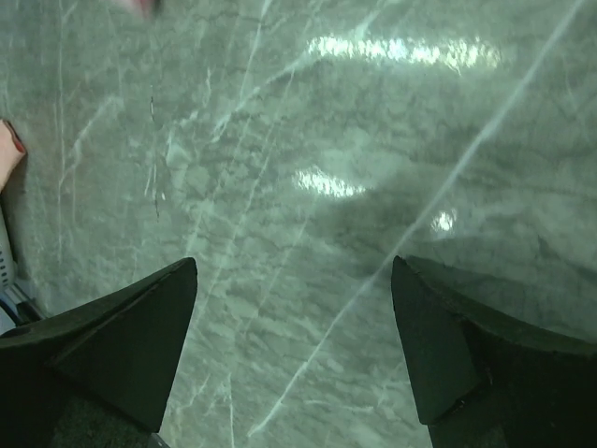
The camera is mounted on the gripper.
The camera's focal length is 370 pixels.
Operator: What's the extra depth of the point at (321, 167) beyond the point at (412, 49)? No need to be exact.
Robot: 4 centimeters
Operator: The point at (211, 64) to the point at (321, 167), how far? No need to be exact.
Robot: 8 centimeters
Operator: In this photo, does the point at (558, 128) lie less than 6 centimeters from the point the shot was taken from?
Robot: no
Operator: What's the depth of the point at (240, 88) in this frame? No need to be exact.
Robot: 18 centimeters
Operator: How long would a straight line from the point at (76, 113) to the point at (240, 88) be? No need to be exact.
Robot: 19 centimeters
